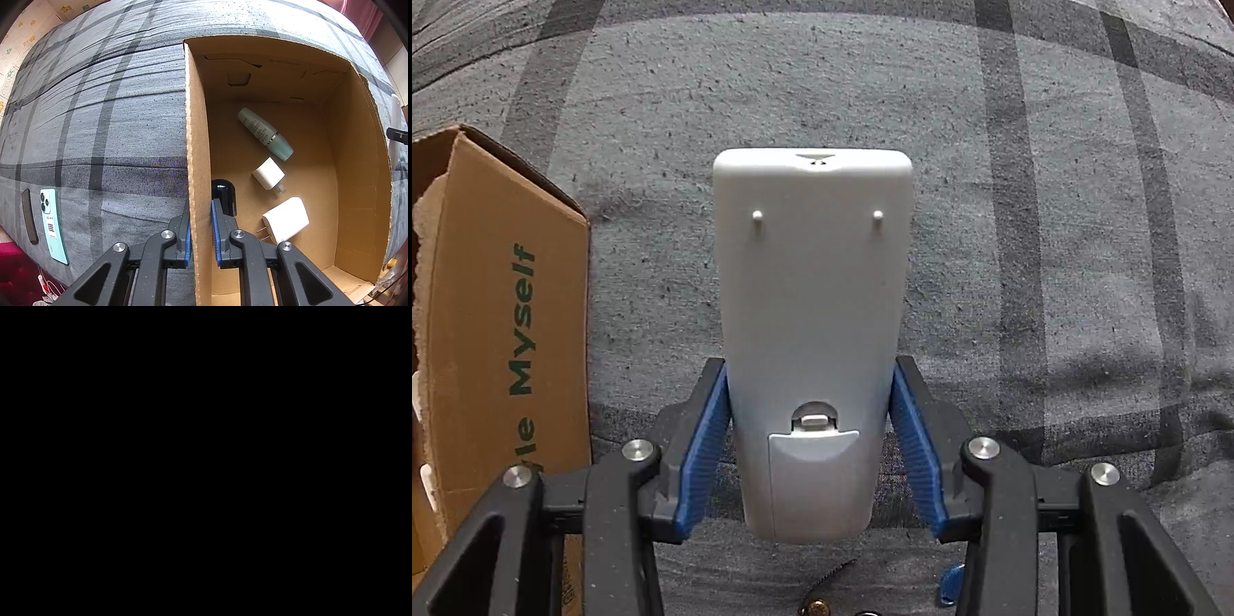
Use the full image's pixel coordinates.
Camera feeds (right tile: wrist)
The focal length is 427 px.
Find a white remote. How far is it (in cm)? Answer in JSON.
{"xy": [812, 333], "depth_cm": 9.9}
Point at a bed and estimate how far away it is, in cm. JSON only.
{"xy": [1026, 92], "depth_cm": 22.3}
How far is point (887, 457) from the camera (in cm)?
18.9
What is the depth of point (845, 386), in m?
0.102
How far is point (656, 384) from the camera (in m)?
0.197
